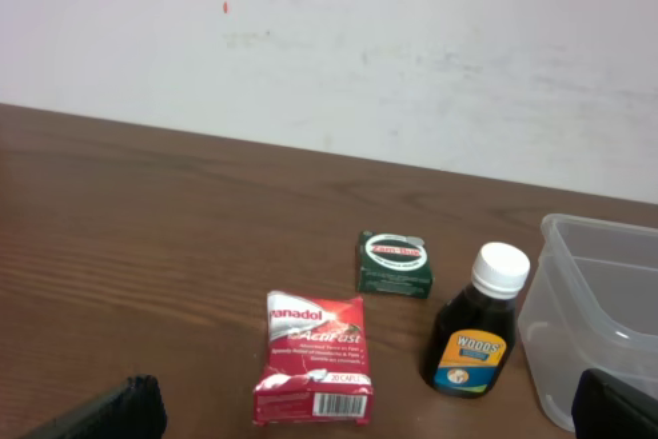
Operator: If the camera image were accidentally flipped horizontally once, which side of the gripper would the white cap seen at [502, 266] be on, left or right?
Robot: Left.
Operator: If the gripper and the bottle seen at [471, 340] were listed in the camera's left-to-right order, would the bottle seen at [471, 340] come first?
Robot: No.
